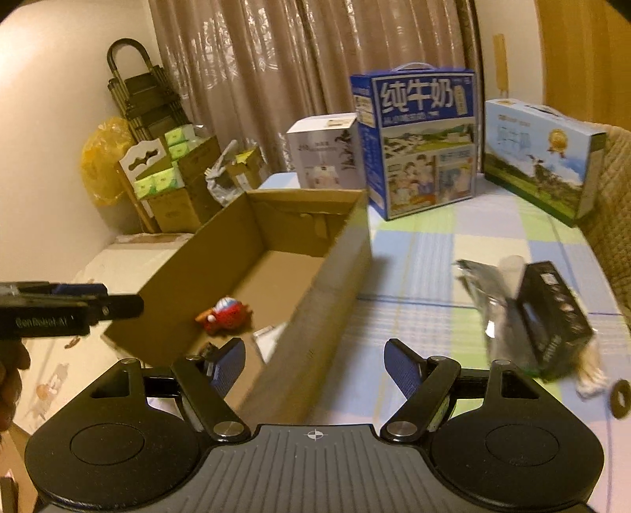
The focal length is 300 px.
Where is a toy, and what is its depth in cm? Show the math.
Position in the image: (228, 314)
Edge pixels: (215, 304), (233, 329)
Size in the image = √((233 − 215)² + (329 − 304)²) = 31 px
Real size ≈ 4.4 cm
Distance = focal length × real size ÷ size in the image = 300 × 4.4 ÷ 31 = 42.6 cm
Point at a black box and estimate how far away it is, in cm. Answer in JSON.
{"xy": [559, 330], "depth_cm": 22.4}
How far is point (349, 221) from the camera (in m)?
0.35
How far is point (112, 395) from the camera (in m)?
0.07
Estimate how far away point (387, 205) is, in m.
0.54
